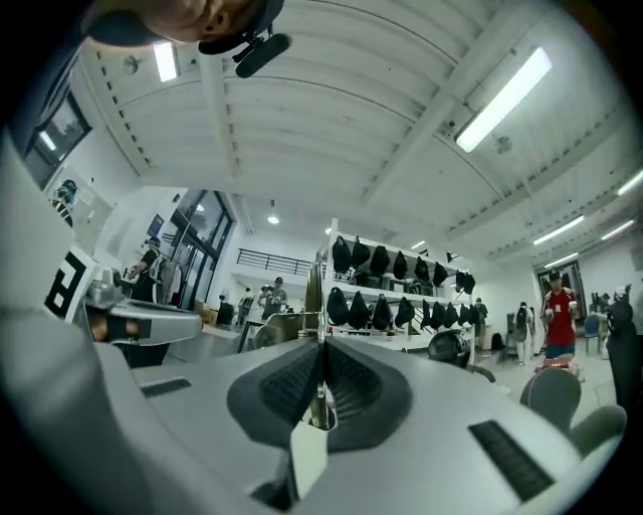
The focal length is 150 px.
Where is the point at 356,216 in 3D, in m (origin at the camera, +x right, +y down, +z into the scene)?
(0.514, -0.683, 2.338)

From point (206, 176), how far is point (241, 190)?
646 mm

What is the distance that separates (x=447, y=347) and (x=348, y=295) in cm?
77.6

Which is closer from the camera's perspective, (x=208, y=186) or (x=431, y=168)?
(x=431, y=168)

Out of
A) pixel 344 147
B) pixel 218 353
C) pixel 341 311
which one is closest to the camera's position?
pixel 341 311

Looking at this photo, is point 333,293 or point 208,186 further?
point 208,186

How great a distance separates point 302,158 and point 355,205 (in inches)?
40.74

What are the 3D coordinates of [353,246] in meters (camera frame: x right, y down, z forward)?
(0.249, -0.108, 1.270)

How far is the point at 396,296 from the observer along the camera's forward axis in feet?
3.899

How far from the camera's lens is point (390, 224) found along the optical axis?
94.33 inches

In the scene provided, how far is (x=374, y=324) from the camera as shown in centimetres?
108.1

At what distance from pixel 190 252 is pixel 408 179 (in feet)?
19.558

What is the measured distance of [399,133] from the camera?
1.236m

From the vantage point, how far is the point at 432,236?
2.588 metres

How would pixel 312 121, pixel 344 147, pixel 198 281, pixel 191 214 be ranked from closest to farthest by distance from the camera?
pixel 312 121, pixel 344 147, pixel 191 214, pixel 198 281

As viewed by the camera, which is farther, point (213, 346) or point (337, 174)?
point (213, 346)

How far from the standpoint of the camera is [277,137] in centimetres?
143.7

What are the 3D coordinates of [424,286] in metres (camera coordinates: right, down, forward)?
(1.107, 0.291, 1.484)

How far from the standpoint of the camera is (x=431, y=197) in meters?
1.963

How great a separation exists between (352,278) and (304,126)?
66.05 inches

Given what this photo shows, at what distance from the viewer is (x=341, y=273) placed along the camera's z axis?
1.165 m

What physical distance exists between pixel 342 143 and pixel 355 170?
415 mm

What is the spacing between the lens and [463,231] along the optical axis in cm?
228.2
